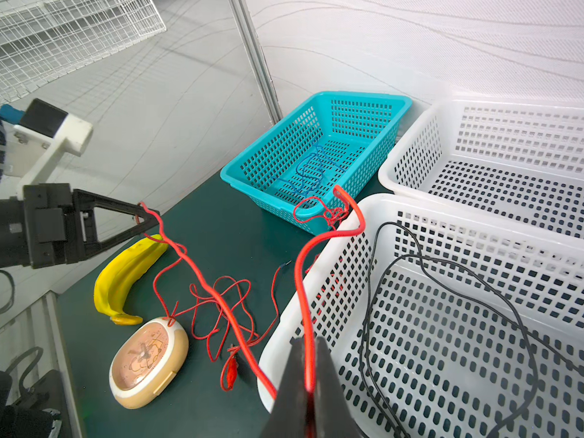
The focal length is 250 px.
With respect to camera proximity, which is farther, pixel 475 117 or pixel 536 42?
pixel 475 117

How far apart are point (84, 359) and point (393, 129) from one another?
67.0 cm

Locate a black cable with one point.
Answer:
(460, 266)

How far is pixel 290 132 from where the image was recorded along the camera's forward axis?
1.955ft

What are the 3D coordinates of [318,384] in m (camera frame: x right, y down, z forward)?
(0.008, 0.044, 0.071)

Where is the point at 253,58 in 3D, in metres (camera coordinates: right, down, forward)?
(-0.111, -0.446, 0.725)

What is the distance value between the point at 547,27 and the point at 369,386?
1.651ft

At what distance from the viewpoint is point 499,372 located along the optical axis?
0.252 metres

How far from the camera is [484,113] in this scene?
0.412m

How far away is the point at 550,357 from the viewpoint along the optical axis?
0.245m

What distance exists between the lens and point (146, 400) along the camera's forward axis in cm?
34.6

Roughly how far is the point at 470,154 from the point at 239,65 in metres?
0.638

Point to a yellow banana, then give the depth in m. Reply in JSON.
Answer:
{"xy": [125, 276], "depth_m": 0.502}

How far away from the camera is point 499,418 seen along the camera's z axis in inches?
9.13

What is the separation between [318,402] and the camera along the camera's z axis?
0.216ft

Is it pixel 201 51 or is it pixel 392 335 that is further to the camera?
pixel 201 51

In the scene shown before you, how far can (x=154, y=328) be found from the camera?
0.401 meters

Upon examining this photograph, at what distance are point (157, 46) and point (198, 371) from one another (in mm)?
635
